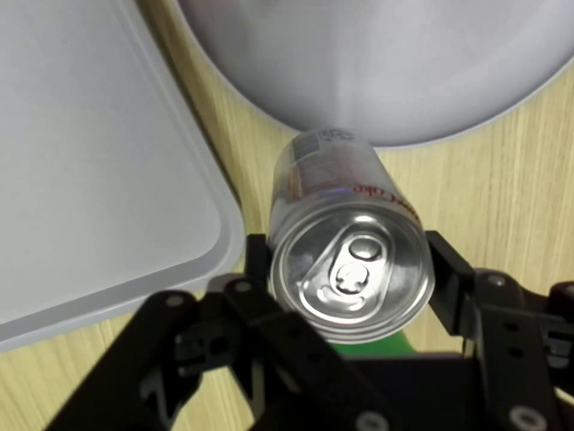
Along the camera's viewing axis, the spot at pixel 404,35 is 0.27 m out.
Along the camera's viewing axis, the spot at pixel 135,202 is 0.32 m out.
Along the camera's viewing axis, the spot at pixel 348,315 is 0.16 m out.
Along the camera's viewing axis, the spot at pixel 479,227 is 0.34 m out.
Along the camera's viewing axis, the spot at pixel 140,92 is 0.29 m out.
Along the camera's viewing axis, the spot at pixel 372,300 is 0.15 m out.
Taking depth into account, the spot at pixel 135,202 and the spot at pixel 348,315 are 0.22 m apart.
